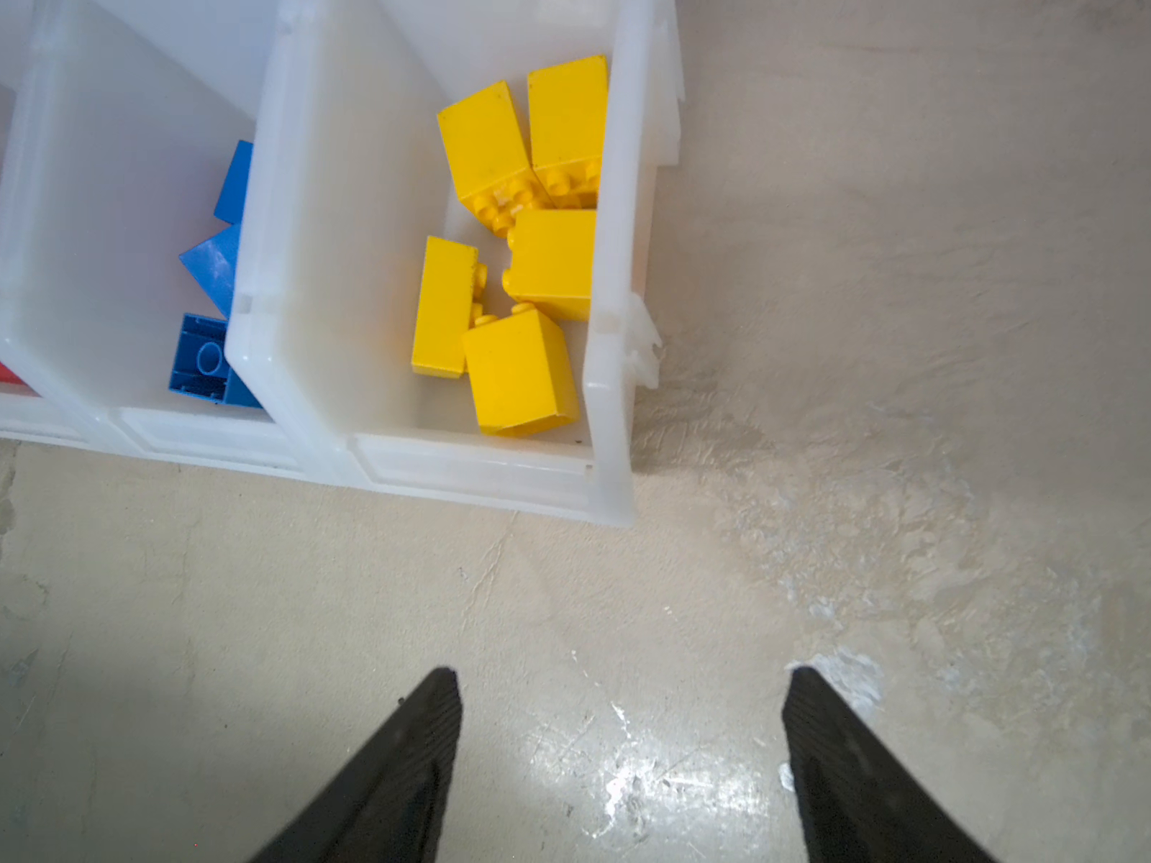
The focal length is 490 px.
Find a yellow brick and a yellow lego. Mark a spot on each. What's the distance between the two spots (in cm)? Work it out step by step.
Yellow brick: at (552, 238), depth ≈ 18.6 cm
Yellow lego: at (498, 187), depth ≈ 19.4 cm
Gap in the image plane ≈ 3.2 cm
Depth gap = 19.4 − 18.6 = 0.8 cm
Distance = √(gap in the image plane² + depth gap²) = √(3.2² + 0.8²) = 3.3 cm
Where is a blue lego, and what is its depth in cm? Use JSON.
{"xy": [201, 375], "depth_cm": 21.4}
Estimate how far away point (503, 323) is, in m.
0.187
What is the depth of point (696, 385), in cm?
20.4
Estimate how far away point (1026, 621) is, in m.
0.172
